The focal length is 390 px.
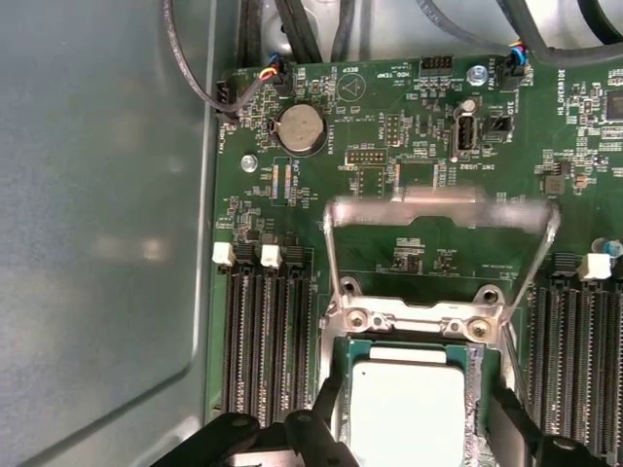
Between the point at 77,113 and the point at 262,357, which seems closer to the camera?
the point at 77,113

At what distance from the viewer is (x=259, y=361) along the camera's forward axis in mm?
164

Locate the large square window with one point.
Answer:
(437, 211)

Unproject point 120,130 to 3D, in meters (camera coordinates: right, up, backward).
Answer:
(-0.059, 0.034, -0.120)

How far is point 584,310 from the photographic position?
5.45 inches

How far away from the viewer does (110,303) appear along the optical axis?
11.8cm

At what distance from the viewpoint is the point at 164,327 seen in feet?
0.475

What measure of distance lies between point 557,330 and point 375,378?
70 mm

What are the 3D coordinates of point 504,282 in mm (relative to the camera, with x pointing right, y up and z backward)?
(75, -16, -147)

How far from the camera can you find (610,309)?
13.6 cm

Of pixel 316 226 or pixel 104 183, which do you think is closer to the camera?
pixel 104 183

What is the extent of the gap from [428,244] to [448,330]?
0.111ft

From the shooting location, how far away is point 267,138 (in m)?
0.168

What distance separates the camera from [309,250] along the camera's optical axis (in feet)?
0.533

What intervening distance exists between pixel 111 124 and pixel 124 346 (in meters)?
0.070

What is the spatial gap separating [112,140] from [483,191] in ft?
0.434

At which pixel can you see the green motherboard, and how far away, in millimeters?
(390, 118), 157 millimeters

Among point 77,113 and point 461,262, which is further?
point 461,262

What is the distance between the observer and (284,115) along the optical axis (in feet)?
0.527
